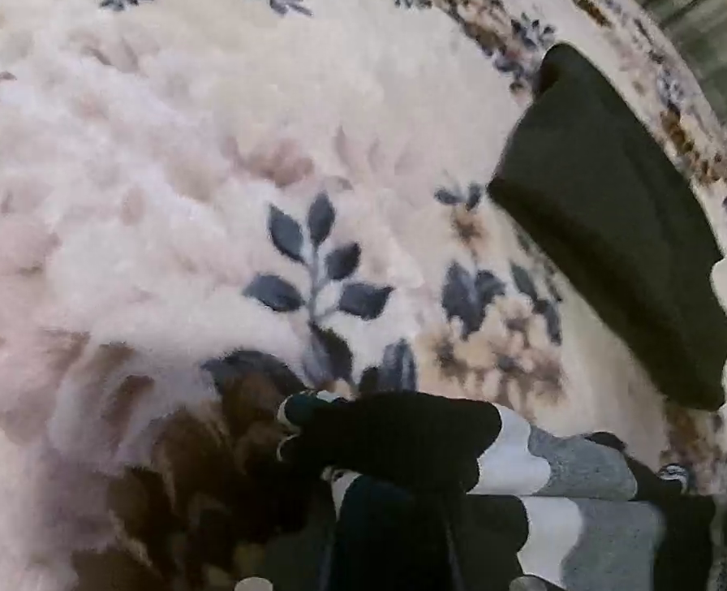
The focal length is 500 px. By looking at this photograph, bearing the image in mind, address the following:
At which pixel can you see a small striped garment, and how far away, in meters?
(552, 470), 0.166 meters

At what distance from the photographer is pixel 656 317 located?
31.9 centimetres

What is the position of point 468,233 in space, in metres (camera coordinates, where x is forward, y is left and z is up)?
(0.274, -0.058, 0.035)

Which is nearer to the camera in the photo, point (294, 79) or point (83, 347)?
point (83, 347)

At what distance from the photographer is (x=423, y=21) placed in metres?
0.34

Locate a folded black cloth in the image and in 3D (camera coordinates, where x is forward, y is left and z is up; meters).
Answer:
[616, 217], at (0.333, -0.184, 0.063)

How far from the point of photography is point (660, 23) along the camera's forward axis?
3.510 ft

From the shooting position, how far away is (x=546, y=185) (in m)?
0.31

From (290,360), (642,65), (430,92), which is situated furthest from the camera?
(642,65)

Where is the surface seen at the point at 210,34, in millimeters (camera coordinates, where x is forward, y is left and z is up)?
(228, 80, 138)

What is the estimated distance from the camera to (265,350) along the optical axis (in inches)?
7.60

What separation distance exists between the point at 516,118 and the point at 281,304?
0.26m

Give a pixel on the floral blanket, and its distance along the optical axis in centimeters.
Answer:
(56,153), 16.5 centimeters

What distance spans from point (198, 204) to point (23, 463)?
11.8 cm

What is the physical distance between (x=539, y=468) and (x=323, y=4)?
29.5cm

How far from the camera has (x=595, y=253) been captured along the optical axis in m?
0.30

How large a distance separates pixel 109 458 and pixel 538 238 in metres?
0.28

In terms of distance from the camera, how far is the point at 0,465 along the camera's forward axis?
11.9cm

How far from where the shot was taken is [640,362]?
0.34 meters

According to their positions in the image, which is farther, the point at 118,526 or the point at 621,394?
the point at 621,394
